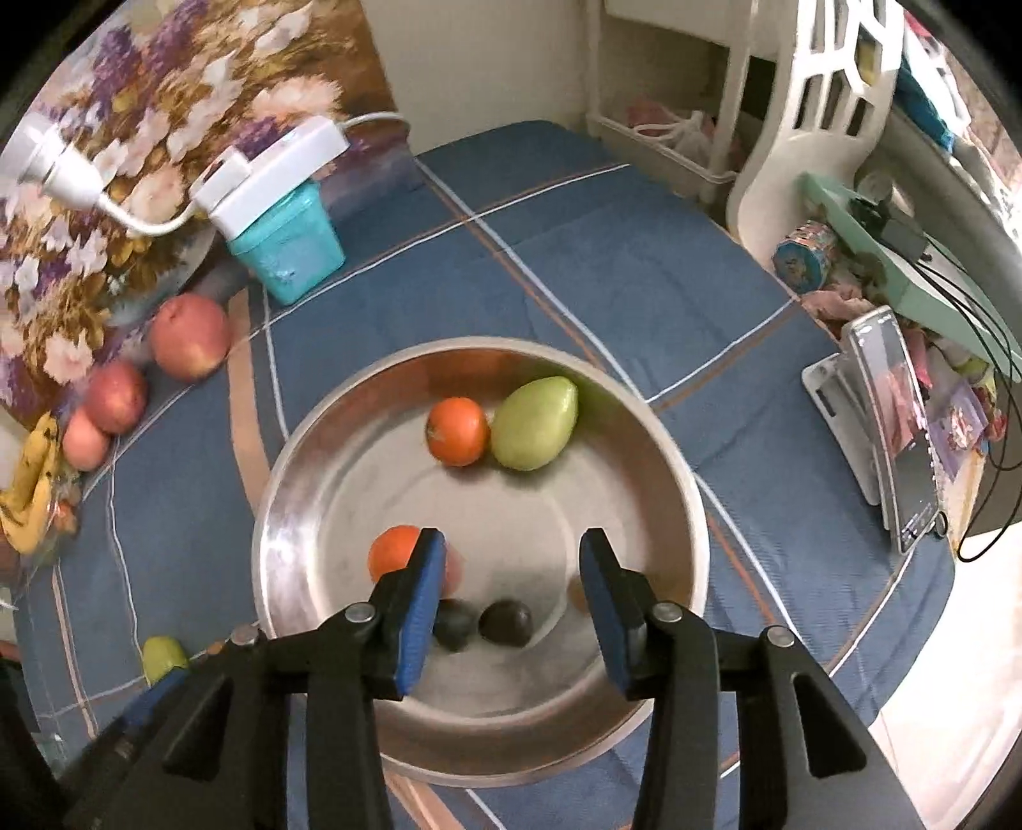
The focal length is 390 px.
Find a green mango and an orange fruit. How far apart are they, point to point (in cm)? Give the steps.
Green mango: at (536, 423), depth ≈ 19.0 cm
Orange fruit: at (456, 430), depth ≈ 19.4 cm
Gap in the image plane ≈ 3.9 cm
Depth gap = 19.4 − 19.0 = 0.4 cm
Total distance = √(gap in the image plane² + depth gap²) = √(3.9² + 0.4²) = 3.9 cm
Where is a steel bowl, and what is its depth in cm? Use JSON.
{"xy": [301, 511], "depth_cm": 20.2}
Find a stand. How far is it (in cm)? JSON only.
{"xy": [844, 431], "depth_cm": 19.8}
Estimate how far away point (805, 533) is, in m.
0.182
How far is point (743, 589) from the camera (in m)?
0.176
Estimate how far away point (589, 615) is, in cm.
18.2
